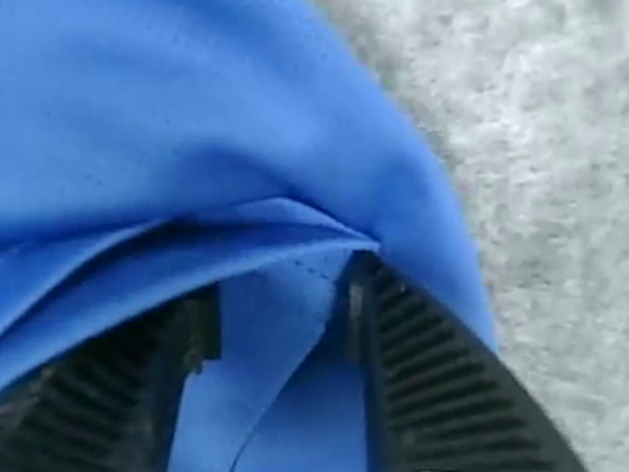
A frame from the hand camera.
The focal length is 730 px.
Q: What distance is the surface at (125, 191) from the camera at (mm)?
A: 115 mm.
Q: What distance is the surface at (201, 143) from the camera at (mm)?
A: 113 mm.
Q: What distance is the surface at (120, 147) from the camera at (mm)?
A: 112 mm.
Q: What distance is the surface at (83, 20) from the camera at (mm)?
A: 103 mm.
Q: What distance is the surface at (97, 343) from the camera at (mm)?
A: 106 mm.
Q: What distance is the surface at (613, 159) from the camera at (mm)?
A: 120 mm.
Q: Find the depth of the surface at (338, 259). [mm]
A: 127 mm.
Q: what is distance between the surface at (97, 343) and the surface at (338, 259)
[mm]
A: 43 mm.
